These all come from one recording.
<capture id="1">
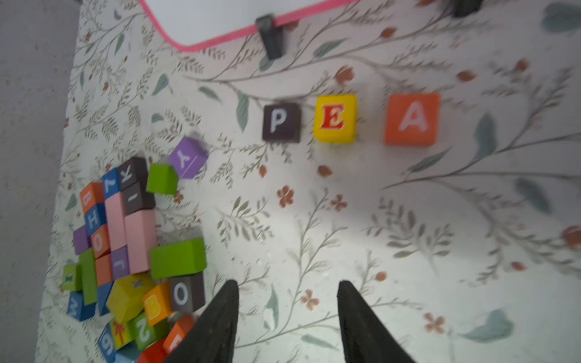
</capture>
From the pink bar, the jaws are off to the right as seen in the photo.
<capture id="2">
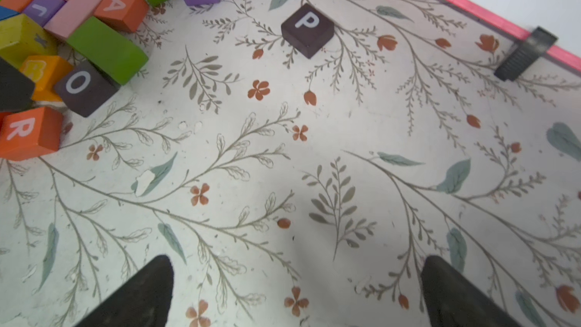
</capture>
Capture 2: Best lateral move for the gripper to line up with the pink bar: left.
